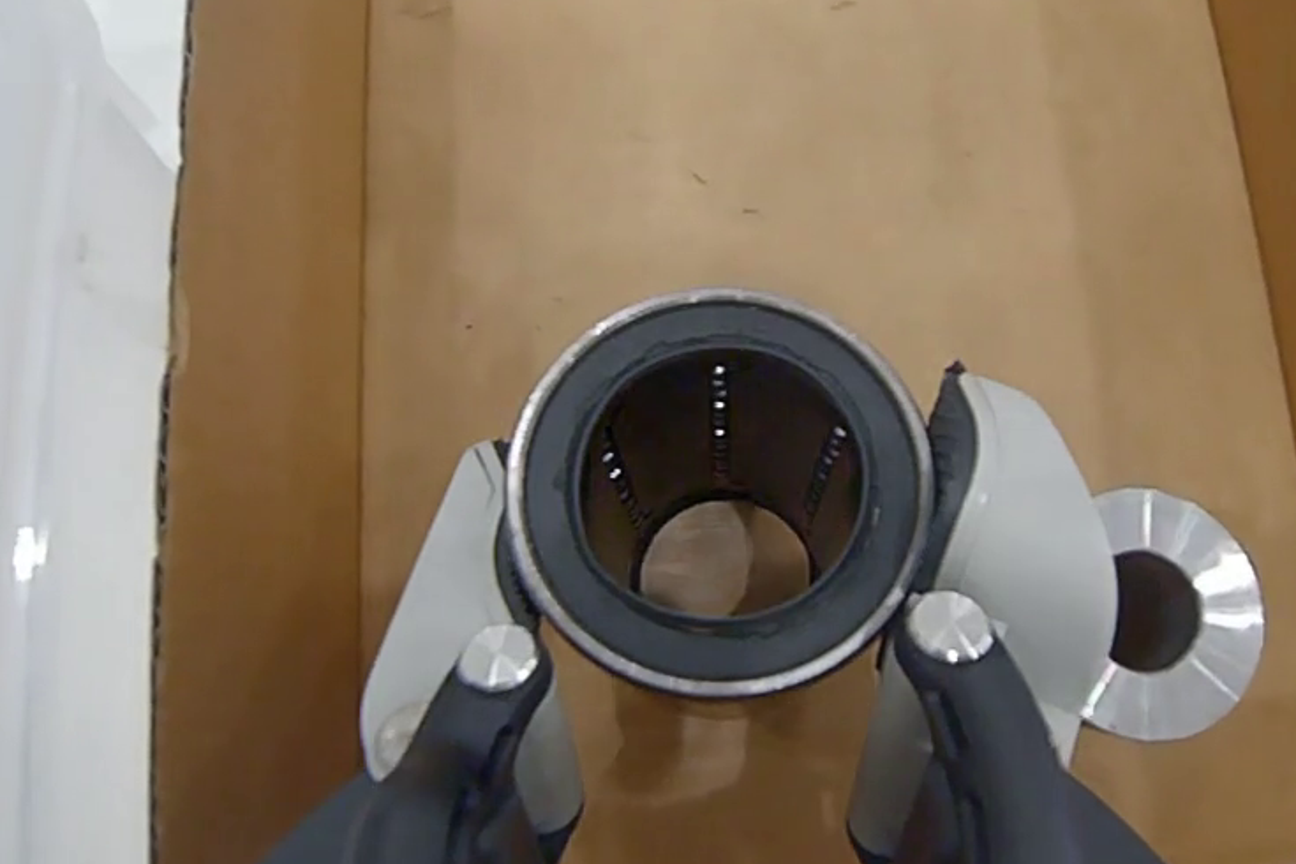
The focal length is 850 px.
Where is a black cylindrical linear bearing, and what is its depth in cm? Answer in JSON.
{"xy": [572, 591], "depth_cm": 10.0}
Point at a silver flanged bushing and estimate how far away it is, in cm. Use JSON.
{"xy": [1212, 607], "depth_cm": 12.7}
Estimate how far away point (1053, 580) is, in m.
0.098
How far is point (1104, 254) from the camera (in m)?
0.189
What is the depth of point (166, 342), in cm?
11.2
